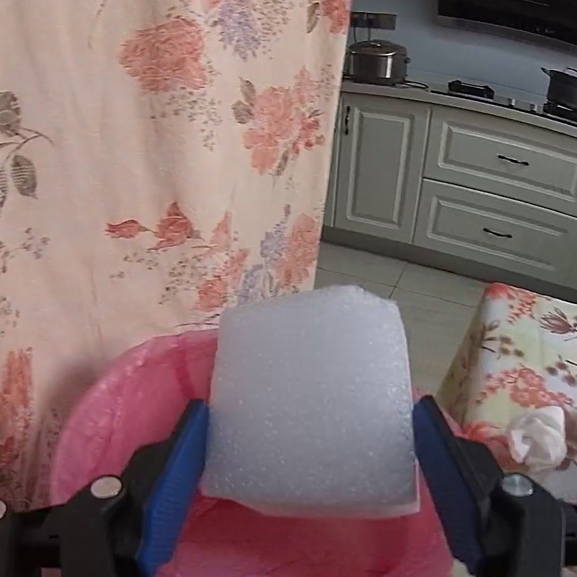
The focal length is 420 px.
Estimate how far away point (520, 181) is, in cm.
150.1
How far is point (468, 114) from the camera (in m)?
1.464
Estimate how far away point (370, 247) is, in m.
1.957
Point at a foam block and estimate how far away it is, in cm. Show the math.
Pixel: (308, 399)
Endpoints: (210, 408), (412, 399)
Apparent size = √((412 - 210)² + (408 - 399)²) = 202 px
Real size ≈ 5.6 cm
Distance = focal length × real size / apparent size = 420 × 5.6 / 202 = 11.6 cm
